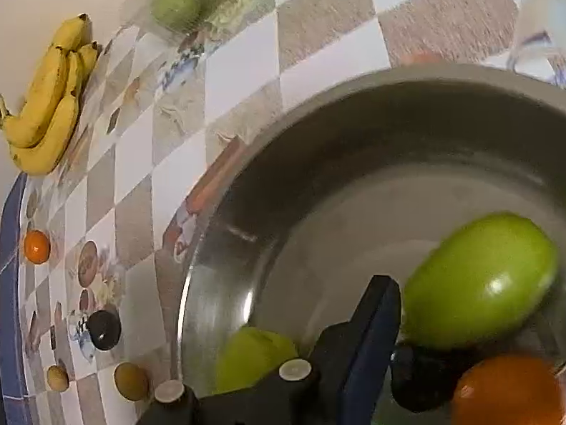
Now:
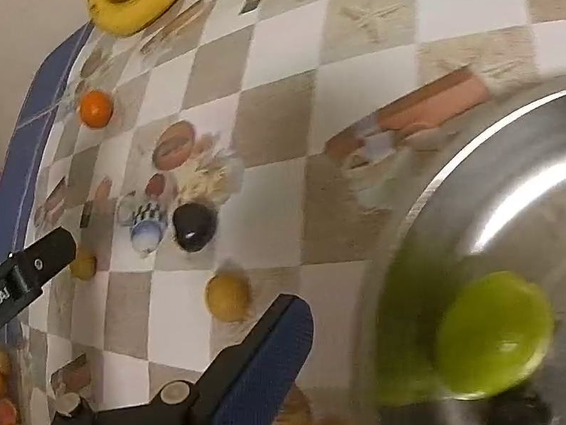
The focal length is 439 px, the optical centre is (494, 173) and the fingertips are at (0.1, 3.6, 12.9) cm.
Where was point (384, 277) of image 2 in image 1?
[179, 351]
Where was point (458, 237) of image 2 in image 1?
[232, 303]
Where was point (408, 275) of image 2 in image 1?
[199, 345]
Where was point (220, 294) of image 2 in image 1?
[123, 380]
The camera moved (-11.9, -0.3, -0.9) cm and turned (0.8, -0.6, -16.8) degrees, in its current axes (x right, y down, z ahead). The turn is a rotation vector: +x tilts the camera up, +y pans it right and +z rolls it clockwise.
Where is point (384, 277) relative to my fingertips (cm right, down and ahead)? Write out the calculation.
In image 1: (179, 351)
Lens distortion: too large to triangulate
Depth: about 16.3 cm
Right of the camera: about -4.3 cm
Down from the camera: about 4.0 cm
Offset = (right, down, depth) - fingertips = (-4.3, 4.0, 16.3) - (0.1, 3.6, 12.9) = (-4.4, 0.4, 3.4) cm
Between the fingers? no
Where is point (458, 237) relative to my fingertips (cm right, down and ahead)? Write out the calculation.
In image 1: (232, 303)
Lens distortion: too large to triangulate
Depth: about 18.6 cm
Right of the camera = (x - centre x) * depth / focal length = (458 - 494) * 18.6 / 439 = -1.5 cm
Down from the camera = (y - centre y) * depth / focal length = (237 - 173) * 18.6 / 439 = 2.7 cm
Offset = (right, down, depth) - fingertips = (-1.5, 2.7, 18.6) - (0.1, 3.6, 12.9) = (-1.6, -0.9, 5.7) cm
Between the fingers? no
